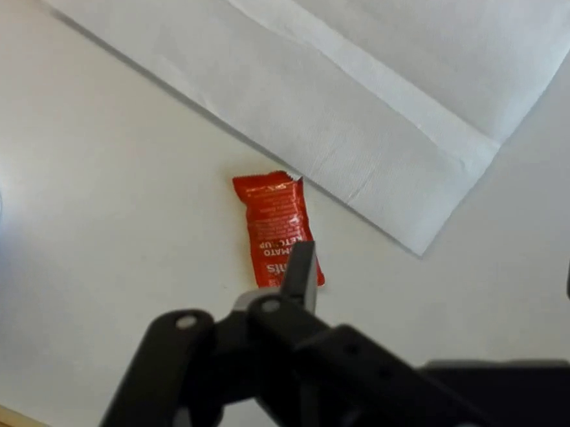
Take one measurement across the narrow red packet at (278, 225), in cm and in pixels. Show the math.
Actual size ≈ 3.3 cm
Edge pixels: (249, 233), (307, 219)
Size in the image = √((307 − 249)² + (233 − 219)²) = 60 px
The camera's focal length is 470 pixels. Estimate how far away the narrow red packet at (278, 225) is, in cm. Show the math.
Distance = focal length × actual size / size in the image = 470 × 3.3 / 60 = 25.9 cm
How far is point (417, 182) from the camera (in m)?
0.262
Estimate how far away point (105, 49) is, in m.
0.248
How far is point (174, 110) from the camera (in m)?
0.254
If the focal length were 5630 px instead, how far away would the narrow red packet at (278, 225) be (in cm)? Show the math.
Distance = focal length × actual size / size in the image = 5630 × 3.3 / 60 = 309.6 cm
